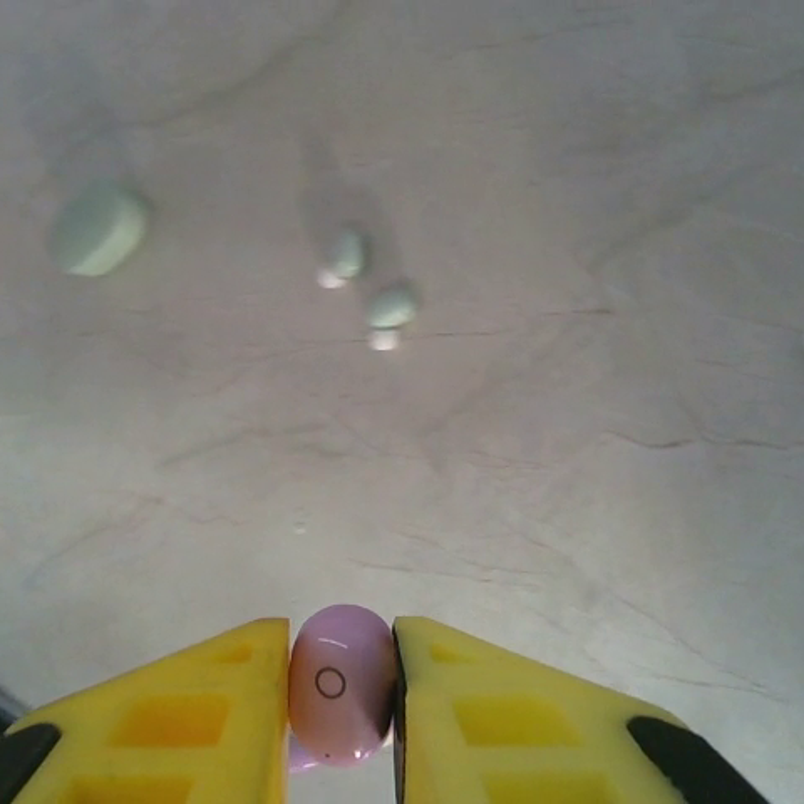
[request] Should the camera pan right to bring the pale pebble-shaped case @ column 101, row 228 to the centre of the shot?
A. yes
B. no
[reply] B
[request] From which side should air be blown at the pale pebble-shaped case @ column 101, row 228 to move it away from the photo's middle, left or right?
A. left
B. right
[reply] B
